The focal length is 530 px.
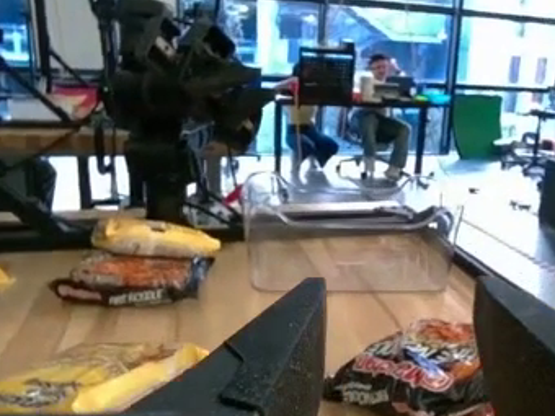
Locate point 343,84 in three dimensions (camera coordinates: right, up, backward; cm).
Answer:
(48.3, 88.4, -377.2)

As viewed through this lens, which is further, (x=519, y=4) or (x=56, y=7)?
(x=519, y=4)

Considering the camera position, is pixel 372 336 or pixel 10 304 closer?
pixel 372 336

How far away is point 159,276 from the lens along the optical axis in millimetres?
610

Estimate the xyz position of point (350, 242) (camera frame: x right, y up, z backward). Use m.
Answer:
(0.087, -0.040, -0.619)

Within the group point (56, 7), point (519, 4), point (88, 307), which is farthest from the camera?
point (519, 4)

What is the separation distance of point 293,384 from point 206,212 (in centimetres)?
76.2

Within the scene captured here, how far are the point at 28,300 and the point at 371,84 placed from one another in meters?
3.671

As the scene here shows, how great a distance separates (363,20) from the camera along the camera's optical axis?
15.483 feet

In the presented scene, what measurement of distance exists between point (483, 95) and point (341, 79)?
1752 millimetres

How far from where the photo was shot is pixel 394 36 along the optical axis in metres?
4.780

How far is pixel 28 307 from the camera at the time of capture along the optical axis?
23.55 inches

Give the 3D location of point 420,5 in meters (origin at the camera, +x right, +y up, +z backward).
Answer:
(1.315, 1.859, -4.743)

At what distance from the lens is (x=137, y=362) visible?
0.378m

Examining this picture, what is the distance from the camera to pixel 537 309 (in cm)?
8.1

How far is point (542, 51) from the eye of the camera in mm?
4915

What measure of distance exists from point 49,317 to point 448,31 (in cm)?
493.8

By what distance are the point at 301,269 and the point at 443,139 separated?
454.3 cm

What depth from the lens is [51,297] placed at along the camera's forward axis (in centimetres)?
62.0

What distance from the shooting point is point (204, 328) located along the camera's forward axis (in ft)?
1.796

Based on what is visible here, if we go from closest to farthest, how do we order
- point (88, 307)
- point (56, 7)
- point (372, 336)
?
point (372, 336) < point (88, 307) < point (56, 7)

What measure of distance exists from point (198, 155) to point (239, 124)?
0.337ft

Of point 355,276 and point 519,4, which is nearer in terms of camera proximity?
point 355,276
